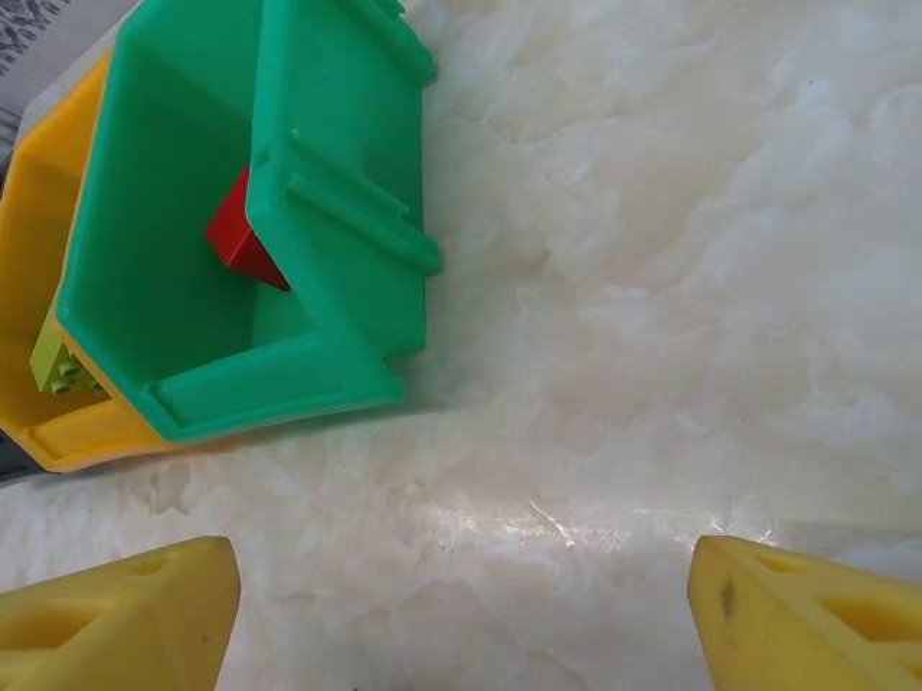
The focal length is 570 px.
depth from camera for the red lego
I need it in cm. Answer: About 23.3 centimetres.
how to center the jaws on the red lego? left or right, up or down, how much
I need it in cm. Answer: Left by 9.4 centimetres; up by 1.4 centimetres.
